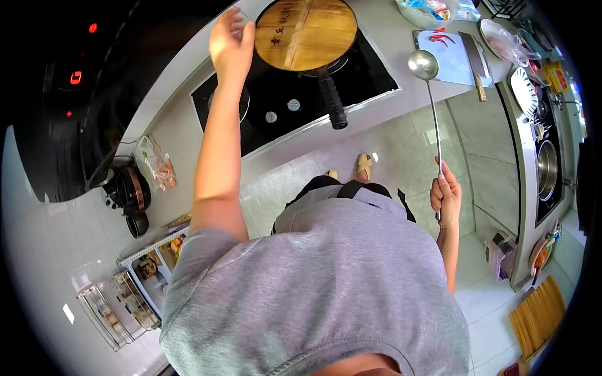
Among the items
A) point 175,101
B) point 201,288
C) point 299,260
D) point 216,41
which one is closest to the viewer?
point 201,288

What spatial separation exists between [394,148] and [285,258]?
1272 millimetres

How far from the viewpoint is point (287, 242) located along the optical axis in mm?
208

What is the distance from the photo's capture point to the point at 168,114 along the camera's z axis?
83.3cm

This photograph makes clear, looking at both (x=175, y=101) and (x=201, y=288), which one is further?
(x=175, y=101)

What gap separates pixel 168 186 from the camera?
0.901 m

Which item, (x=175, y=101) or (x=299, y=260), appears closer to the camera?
(x=299, y=260)

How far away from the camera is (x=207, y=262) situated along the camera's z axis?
0.185m

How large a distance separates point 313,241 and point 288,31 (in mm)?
559

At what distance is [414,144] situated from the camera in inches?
46.78

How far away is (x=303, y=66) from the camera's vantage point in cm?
44.5

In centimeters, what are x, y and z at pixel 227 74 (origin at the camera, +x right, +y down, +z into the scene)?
(-11.1, -17.8, 25.6)

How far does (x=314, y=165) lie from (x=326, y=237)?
1.231 metres

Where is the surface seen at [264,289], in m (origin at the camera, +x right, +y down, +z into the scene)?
(-0.031, 0.097, 0.161)

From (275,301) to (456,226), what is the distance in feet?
1.328

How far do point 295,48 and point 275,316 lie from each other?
56.7cm

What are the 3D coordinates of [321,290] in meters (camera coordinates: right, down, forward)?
(0.022, 0.100, 0.164)

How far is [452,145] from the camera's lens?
102.5 centimetres

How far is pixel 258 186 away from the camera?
1.639m

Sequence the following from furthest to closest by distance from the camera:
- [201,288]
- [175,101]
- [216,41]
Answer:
[175,101], [216,41], [201,288]

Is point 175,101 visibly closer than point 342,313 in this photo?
No

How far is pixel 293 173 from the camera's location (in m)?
1.511

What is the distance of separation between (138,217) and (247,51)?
4.434 feet
